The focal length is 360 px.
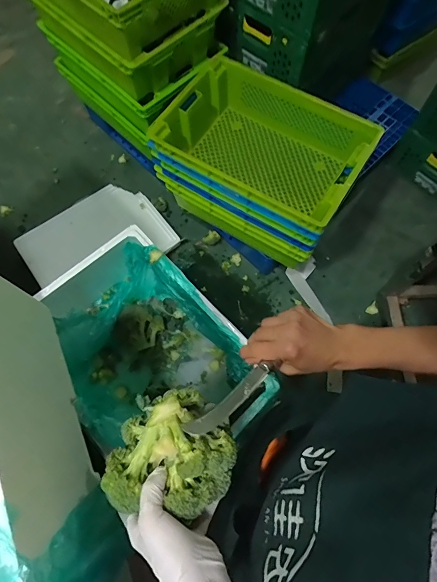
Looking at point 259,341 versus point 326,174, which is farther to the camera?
point 326,174

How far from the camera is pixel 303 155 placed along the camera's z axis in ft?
3.911

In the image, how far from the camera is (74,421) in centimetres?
47.0

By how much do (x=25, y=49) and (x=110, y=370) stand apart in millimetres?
1637

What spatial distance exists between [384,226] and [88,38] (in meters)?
1.190

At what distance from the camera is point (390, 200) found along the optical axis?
1.415m

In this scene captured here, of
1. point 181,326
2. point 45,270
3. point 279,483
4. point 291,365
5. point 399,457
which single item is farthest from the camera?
point 45,270

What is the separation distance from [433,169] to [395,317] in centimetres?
59.7

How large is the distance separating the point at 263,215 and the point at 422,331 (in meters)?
0.693

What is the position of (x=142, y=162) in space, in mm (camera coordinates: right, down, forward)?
(-326, -552, 1545)

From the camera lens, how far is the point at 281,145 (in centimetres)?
121.0

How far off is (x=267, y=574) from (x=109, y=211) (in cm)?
136.5

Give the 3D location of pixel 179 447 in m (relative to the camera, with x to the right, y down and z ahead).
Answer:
(-0.037, 0.150, 0.345)

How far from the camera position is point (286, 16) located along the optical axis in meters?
1.025

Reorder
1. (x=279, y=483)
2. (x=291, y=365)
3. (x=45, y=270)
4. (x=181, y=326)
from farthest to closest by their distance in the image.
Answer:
(x=45, y=270)
(x=181, y=326)
(x=291, y=365)
(x=279, y=483)

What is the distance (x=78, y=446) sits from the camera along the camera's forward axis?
1.473 ft

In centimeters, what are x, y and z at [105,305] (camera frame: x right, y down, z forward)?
(-33.8, 4.5, 107.7)

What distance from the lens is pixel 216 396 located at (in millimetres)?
992

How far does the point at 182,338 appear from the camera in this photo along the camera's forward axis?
105.5cm

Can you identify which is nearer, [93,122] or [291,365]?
[291,365]

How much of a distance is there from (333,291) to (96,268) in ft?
2.844

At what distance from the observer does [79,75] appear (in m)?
1.302

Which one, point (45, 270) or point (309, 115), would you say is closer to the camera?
point (309, 115)
